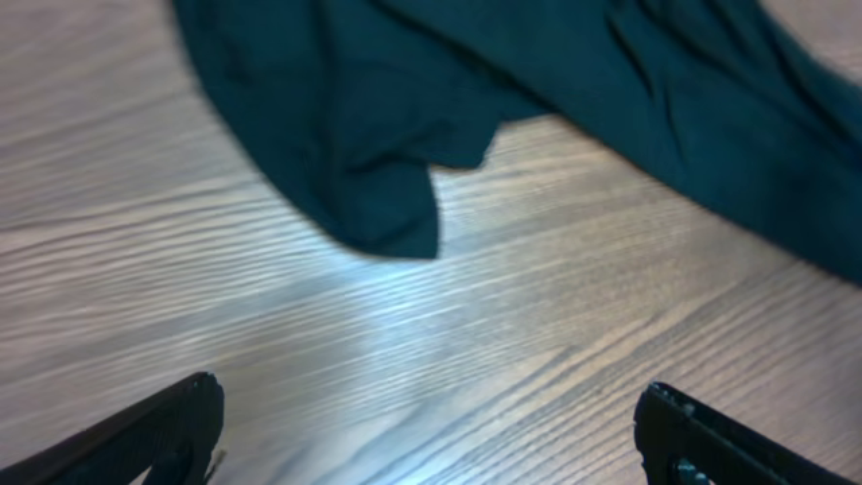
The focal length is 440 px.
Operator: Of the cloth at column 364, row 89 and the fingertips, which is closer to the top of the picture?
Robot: The cloth at column 364, row 89.
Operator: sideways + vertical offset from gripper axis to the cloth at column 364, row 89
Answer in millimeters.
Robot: 40 millimeters left, 40 millimeters up.
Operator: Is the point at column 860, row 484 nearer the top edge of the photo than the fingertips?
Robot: No.
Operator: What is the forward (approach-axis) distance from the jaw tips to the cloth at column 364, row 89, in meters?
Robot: 0.202 meters.
